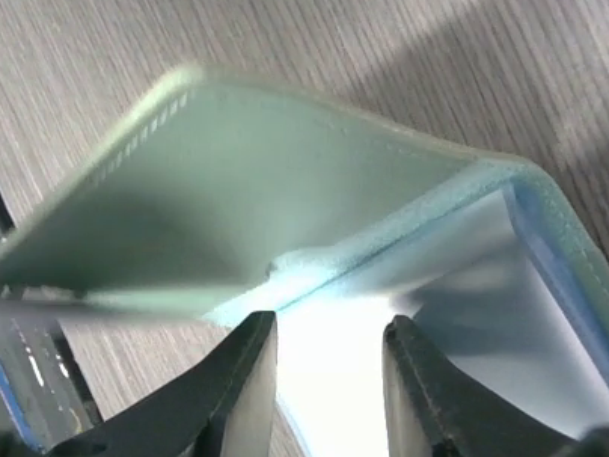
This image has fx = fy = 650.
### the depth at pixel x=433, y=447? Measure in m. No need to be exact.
0.07 m

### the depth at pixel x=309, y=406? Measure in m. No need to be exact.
0.19 m

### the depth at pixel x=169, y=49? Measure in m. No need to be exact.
0.19 m

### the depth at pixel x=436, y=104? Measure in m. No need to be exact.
0.15 m

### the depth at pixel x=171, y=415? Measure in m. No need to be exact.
0.09 m

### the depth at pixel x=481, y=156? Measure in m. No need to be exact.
0.13 m

